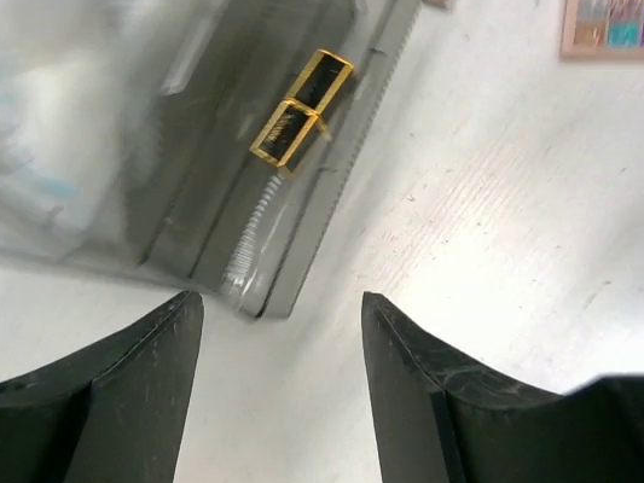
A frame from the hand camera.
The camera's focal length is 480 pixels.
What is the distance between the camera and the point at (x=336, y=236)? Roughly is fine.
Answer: About 0.35 metres
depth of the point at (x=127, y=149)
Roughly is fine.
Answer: About 0.23 metres
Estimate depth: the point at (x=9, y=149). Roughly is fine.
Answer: About 0.21 metres
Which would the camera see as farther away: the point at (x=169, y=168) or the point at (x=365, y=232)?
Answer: The point at (x=365, y=232)
